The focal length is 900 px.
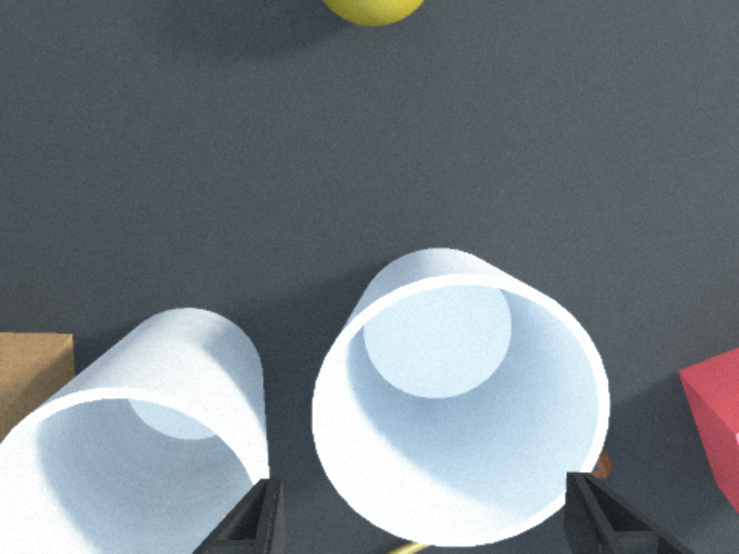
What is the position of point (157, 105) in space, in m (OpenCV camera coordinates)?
(-0.073, -0.059, 0.311)

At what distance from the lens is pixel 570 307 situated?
33.5 centimetres

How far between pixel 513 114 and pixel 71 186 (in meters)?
0.158

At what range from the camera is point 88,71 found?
307 mm

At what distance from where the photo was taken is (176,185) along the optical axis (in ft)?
1.047

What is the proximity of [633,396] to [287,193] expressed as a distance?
0.154m

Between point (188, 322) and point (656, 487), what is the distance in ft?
0.640

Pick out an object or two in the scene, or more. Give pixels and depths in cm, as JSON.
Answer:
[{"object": "cup", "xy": [458, 402], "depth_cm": 33.6}]

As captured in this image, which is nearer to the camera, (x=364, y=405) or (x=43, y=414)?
(x=43, y=414)

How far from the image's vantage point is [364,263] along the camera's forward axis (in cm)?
32.9

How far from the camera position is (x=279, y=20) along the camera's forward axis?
304 millimetres

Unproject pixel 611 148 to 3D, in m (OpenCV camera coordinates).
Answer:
(0.086, -0.046, 0.318)

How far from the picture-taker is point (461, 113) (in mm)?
314

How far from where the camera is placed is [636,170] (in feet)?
1.053

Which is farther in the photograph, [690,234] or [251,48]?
[690,234]

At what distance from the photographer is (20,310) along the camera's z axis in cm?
33.1
